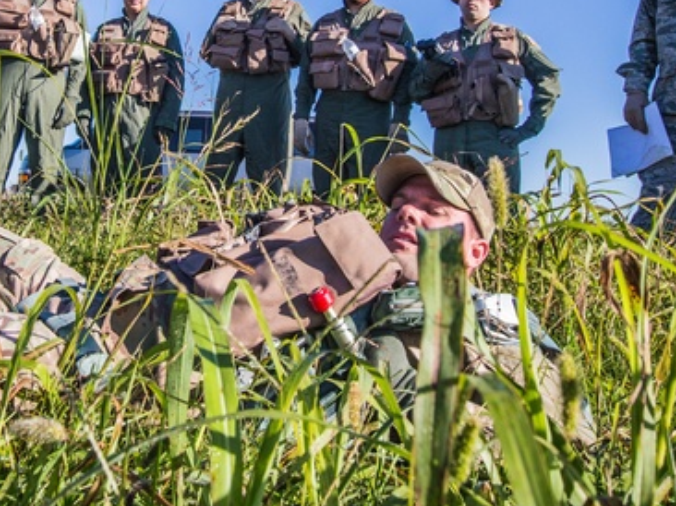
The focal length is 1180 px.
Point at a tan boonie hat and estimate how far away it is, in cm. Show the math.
Position in the image: (444, 185)
Endpoints: (379, 163), (494, 209)
Span in pixels = √((494 − 379)² + (209 − 163)²) = 124 px
Real span ≈ 29.2 cm
Distance = focal length × real span / span in pixels = 1180 × 29.2 / 124 = 277.9 cm
